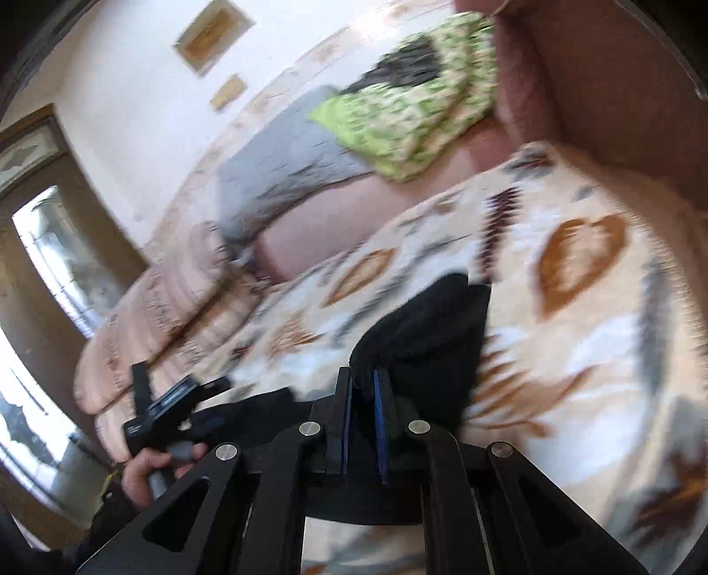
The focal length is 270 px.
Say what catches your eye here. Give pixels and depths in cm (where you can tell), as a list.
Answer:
- doorway (58, 265)
- blanket (575, 335): 16.8 cm
- pants (424, 322)

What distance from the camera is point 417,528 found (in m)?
0.137

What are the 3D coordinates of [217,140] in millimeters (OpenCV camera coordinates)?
(-575, -659, 840)

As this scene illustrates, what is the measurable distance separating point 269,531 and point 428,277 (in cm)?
32.7

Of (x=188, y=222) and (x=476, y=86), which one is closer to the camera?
(x=476, y=86)

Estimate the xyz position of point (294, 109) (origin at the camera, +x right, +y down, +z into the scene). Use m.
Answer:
(-0.207, -0.604, 0.665)

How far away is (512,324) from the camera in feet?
0.727

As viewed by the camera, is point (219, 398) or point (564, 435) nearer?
point (564, 435)

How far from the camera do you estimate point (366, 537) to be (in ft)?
0.495

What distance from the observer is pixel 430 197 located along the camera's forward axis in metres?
0.582

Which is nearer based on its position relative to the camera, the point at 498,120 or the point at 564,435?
the point at 564,435

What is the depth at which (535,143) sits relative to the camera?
41.9 centimetres

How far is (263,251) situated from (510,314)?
0.763 m

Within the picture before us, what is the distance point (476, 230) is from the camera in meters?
0.355

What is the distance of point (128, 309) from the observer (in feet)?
1.952

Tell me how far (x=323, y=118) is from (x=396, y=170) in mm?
262

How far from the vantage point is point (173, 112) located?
2.446 ft

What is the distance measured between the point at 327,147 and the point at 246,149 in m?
0.380
